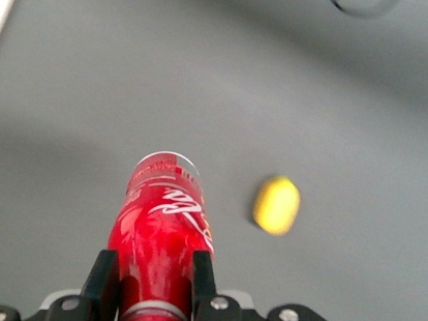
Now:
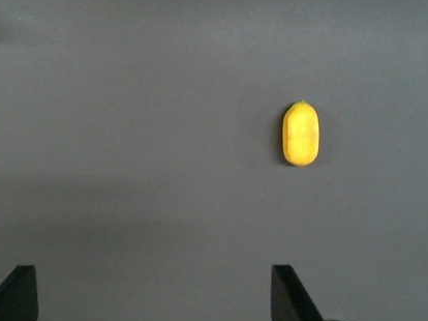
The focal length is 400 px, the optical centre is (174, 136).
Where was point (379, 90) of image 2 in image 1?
[348, 192]
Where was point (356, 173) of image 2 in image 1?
[304, 251]
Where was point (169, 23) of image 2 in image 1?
[206, 67]
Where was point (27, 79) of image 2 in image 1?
[61, 62]
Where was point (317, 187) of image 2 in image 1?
[269, 251]
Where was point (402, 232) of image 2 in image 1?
[319, 311]
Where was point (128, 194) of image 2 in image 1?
[109, 197]
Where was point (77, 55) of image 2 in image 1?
[115, 60]
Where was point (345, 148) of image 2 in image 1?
[304, 228]
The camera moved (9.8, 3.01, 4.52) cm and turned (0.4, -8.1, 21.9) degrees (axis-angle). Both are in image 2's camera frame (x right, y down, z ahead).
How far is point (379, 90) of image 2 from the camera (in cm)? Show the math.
In image 1: (348, 192)
Lens distortion: small
Corrected for the turn = (348, 192) rotated by (-0.4, 8.1, -21.9) degrees = (429, 114)
Disparity in x = 429 - 379 = 50 px
Pixels from centre = 429 - 174 = 255 px
Depth = (focal length * move right - pixels from centre * move ahead) / disparity = (400 * 9.8 - 255 * 4.52) / 50 = (3920 - 1152.6) / 50 = 2767.4 / 50 = 55.3 cm
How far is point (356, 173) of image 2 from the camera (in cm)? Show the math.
In image 1: (304, 251)
Lens distortion: small
Corrected for the turn = (304, 251) rotated by (-0.4, 8.1, -21.9) degrees = (406, 190)
Disparity in x = 406 - 356 = 50 px
Pixels from centre = 406 - 174 = 232 px
Depth = (focal length * move right - pixels from centre * move ahead) / disparity = (400 * 9.8 - 232 * 4.52) / 50 = (3920 - 1048.64) / 50 = 2871.36 / 50 = 57.4 cm
